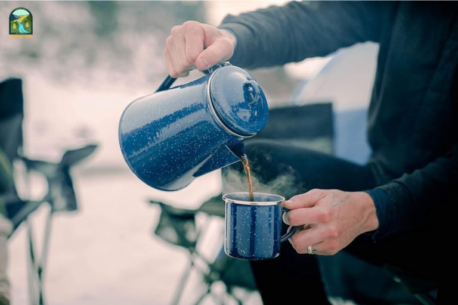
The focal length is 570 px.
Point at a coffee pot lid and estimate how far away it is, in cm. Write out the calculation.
Pixel: (238, 100)
Edges: (219, 68), (256, 133)
Span in pixels = sqrt((256 - 219)^2 + (133 - 68)^2) = 75 px
Actual span ≈ 10.3 cm
Distance = focal length * actual span / span in pixels = 570 * 10.3 / 75 = 78.3 cm
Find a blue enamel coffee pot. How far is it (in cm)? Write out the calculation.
Pixel: (191, 126)
Edges: (126, 161), (262, 90)
Span in pixels = sqrt((262 - 126)^2 + (161 - 90)^2) = 153 px
Actual span ≈ 21.9 cm
Distance = focal length * actual span / span in pixels = 570 * 21.9 / 153 = 81.6 cm
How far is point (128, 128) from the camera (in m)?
0.871
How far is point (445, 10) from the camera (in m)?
1.024
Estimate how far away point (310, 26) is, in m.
1.152
